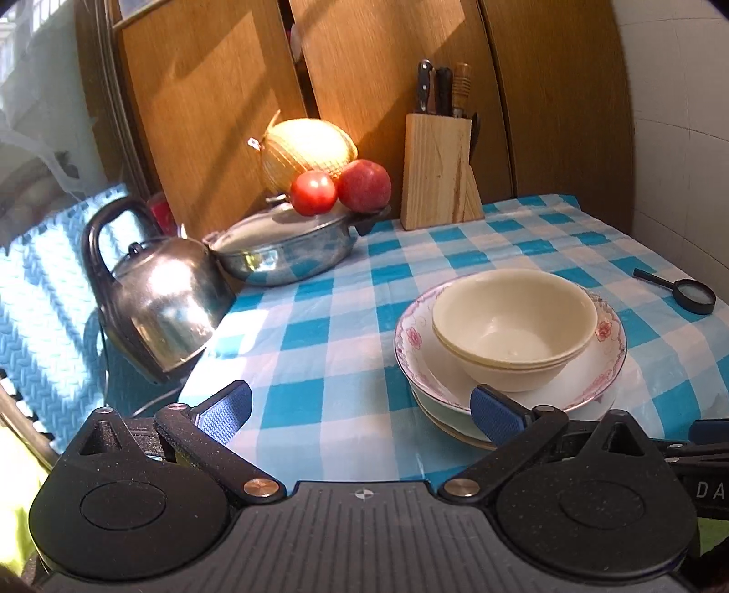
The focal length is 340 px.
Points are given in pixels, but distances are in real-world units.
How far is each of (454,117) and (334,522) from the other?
24.77 inches

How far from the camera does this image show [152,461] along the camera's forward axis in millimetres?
61

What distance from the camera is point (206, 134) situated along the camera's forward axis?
0.601 metres

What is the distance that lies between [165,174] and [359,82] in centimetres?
47.0

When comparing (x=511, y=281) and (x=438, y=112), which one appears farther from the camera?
(x=438, y=112)

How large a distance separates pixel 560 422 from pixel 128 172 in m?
1.064

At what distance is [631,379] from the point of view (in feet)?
0.726

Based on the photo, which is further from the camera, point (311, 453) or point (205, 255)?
point (205, 255)

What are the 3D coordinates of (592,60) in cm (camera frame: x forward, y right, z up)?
(48.0, 51.8, 56.0)

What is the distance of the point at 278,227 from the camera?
480mm

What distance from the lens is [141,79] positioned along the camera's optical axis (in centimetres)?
51.0

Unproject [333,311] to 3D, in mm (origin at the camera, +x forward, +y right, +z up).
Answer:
(424, -37, -3)

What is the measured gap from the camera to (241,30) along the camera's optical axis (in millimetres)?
485

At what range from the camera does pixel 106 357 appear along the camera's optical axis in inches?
21.06

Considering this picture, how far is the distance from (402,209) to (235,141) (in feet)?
1.231

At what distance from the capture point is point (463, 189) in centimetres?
59.0

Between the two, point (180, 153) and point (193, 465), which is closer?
point (193, 465)
